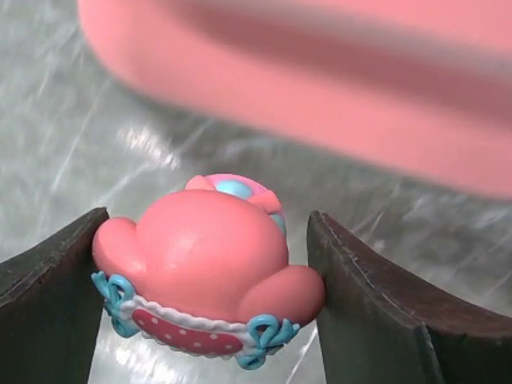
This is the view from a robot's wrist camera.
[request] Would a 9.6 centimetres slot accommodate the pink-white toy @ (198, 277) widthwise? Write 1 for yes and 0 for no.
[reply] 1
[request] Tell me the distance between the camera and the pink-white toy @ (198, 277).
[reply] about 11.2 centimetres
